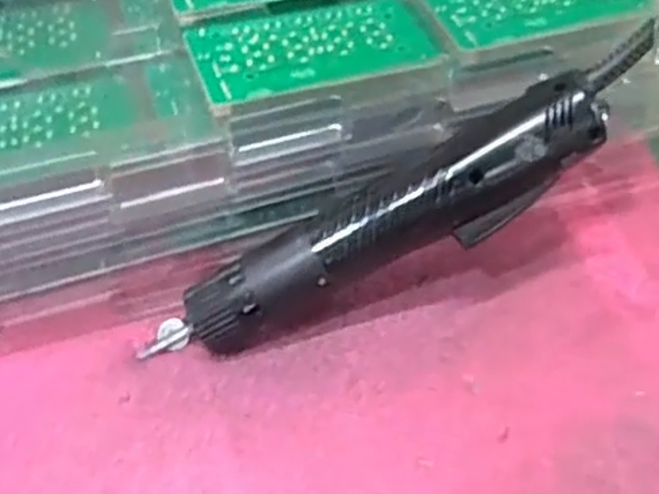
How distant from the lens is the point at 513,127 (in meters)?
0.346

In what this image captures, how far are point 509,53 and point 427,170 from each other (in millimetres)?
72

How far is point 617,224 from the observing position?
1.390 ft

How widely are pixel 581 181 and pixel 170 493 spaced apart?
0.866ft

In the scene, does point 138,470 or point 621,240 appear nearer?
point 138,470

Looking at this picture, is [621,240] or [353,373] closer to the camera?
[353,373]

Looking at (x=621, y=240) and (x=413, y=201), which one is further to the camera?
(x=621, y=240)

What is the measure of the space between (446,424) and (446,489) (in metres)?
0.029

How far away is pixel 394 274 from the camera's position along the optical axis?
40.4 centimetres

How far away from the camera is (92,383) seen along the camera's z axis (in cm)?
36.4

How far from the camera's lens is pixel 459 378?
0.366 m

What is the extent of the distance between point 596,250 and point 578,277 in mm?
22

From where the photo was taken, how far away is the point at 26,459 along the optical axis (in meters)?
0.343

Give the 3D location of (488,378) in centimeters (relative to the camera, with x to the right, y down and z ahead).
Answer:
(7.1, 5.9, 36.6)

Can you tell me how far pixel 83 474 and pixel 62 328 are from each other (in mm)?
74

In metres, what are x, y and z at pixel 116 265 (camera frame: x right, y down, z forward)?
(-0.095, 0.008, 0.378)

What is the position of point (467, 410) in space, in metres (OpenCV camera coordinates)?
(0.060, 0.071, 0.356)

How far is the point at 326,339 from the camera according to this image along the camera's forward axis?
38.2 centimetres

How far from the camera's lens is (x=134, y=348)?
380 millimetres

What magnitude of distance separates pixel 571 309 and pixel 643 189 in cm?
9.6

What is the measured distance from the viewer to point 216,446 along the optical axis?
0.347 metres
